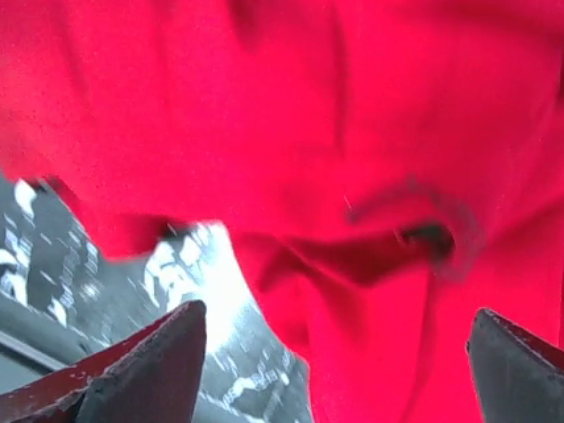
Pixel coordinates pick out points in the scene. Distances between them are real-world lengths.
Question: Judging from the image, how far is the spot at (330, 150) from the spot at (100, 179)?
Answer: 4.3 inches.

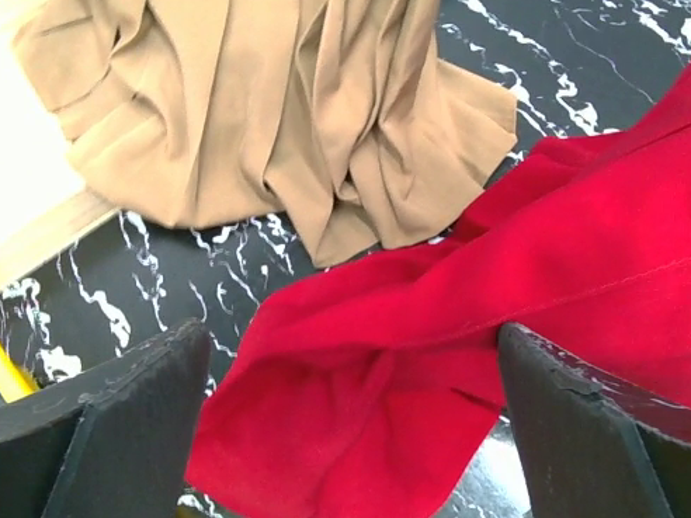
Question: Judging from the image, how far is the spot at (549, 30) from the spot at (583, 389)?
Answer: 19.2 inches.

